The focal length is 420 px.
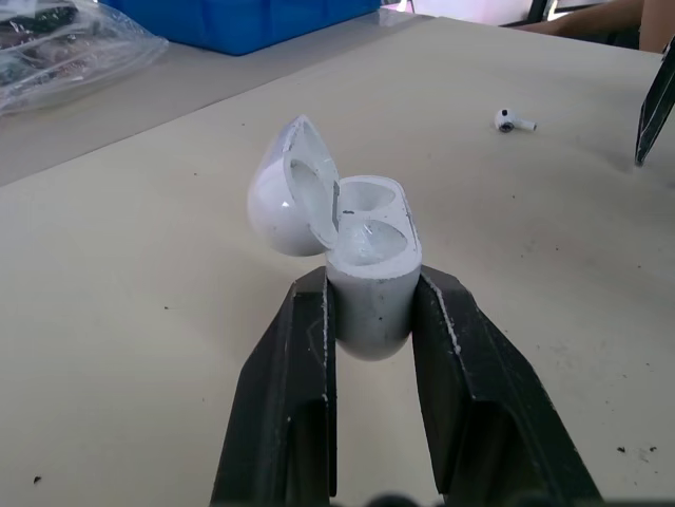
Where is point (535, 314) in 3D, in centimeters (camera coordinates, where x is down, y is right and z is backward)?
(2.4, 7.8, -16.5)

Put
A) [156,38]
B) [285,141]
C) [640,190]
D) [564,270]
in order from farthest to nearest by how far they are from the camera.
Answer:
[156,38], [640,190], [564,270], [285,141]

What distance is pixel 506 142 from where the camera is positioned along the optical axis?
0.934 ft

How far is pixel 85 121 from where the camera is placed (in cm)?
28.4

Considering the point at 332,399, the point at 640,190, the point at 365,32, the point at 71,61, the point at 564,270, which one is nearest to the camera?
the point at 332,399

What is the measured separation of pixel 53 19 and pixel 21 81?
82mm

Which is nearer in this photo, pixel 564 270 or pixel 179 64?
pixel 564 270

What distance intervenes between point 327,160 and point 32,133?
26.0 centimetres

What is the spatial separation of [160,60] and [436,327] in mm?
422

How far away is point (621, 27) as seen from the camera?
0.861 m

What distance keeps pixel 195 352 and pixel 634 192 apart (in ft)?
0.824

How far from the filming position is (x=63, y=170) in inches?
9.15

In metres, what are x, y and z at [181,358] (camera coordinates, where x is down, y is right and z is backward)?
(0.035, -0.053, -0.140)

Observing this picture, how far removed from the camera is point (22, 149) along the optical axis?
24.9 cm

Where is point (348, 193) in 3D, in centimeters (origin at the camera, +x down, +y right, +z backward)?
(-1.6, 0.3, -11.1)

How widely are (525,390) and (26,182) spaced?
0.849 ft

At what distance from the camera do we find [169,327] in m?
0.150

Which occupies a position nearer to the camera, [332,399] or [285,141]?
[332,399]

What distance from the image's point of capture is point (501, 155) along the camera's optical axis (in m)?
0.270

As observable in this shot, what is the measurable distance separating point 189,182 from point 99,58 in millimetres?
197

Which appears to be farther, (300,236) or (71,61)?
(71,61)

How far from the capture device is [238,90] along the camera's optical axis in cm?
34.4

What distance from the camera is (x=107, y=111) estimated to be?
0.986ft
